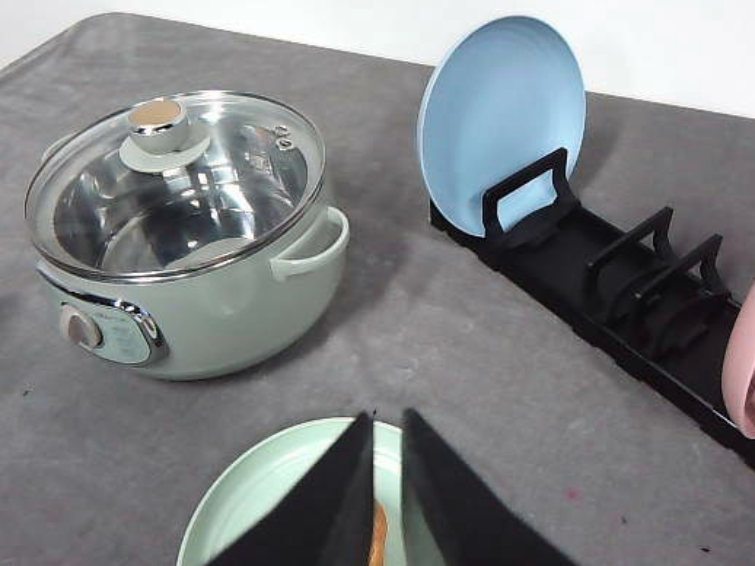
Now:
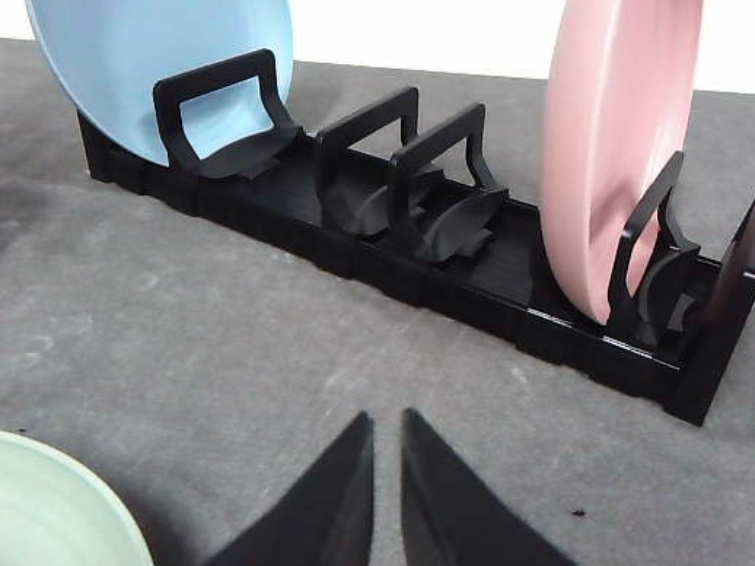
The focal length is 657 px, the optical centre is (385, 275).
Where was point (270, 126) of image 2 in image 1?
[555, 196]
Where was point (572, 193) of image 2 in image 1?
[738, 385]
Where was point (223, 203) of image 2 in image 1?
[517, 271]
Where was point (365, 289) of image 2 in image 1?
[604, 357]
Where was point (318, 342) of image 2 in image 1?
[568, 395]
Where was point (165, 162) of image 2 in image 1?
[482, 235]
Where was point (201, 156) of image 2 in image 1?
[506, 230]
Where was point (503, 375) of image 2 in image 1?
[686, 447]
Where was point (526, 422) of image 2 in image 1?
[691, 484]
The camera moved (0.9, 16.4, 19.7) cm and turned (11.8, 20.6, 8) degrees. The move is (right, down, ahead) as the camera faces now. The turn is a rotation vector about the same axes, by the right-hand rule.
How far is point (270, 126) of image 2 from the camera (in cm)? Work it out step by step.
In image 1: (555, 196)
Lens distortion: small
With the camera's turn undone = (555, 196) rotated by (-11.8, -20.6, -8) degrees = (312, 327)
Shift in y = 327 - 126 = 201 px
Pixels from centre = 327 - 275 = 52 px
Depth = (focal length · move down - pixels from centre · move ahead) / shift = (657 · 16.4 - 52 · 19.7) / 201 = (10774.8 - 1024.4) / 201 = 9750.4 / 201 = 48.5 cm
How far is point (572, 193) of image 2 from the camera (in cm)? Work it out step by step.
In image 1: (738, 385)
Lens distortion: small
With the camera's turn undone = (738, 385) rotated by (-11.8, -20.6, -8) degrees = (502, 478)
Shift in y = 478 - 193 = 285 px
Pixels from centre = 478 - 275 = 203 px
Depth = (focal length · move down - pixels from centre · move ahead) / shift = (657 · 16.4 - 203 · 19.7) / 285 = (10774.8 - 3999.1) / 285 = 6775.7 / 285 = 23.8 cm
